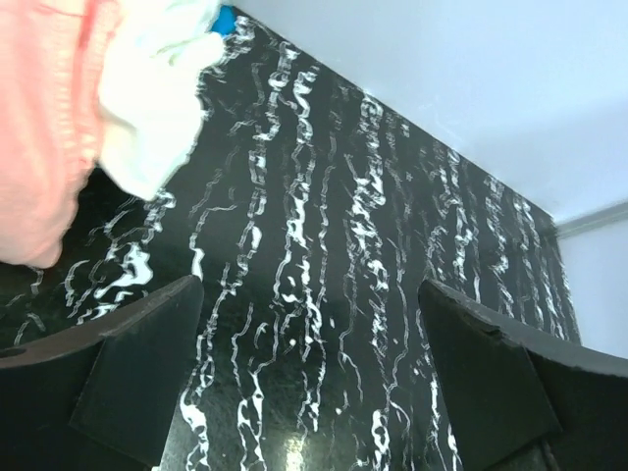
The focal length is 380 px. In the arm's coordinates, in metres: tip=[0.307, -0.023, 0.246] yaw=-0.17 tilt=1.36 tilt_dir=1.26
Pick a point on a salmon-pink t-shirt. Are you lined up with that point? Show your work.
Salmon-pink t-shirt: pixel (53, 39)
Where the gripper would land, going straight down: (158, 359)
Error right in the image ~ -0.117 m
Error up in the image ~ 0.125 m
Image right, in the arm's axes = (cos(yaw), sin(yaw)) = (cos(-0.17), sin(-0.17)) = (0.986, -0.169)
Image up, in the arm's axes = (-sin(yaw), cos(yaw)) = (0.169, 0.986)
Move = error right * image right + error up * image up = -0.117 * (0.986, -0.169) + 0.125 * (0.169, 0.986) = (-0.094, 0.143) m
Goal = tip + move = (0.307, -0.023) + (-0.094, 0.143) = (0.213, 0.120) m
Distance to move = sqrt((-0.094)**2 + 0.143**2) = 0.171 m
Lined up (within 0.02 m)? 0.171 >= 0.02, so no
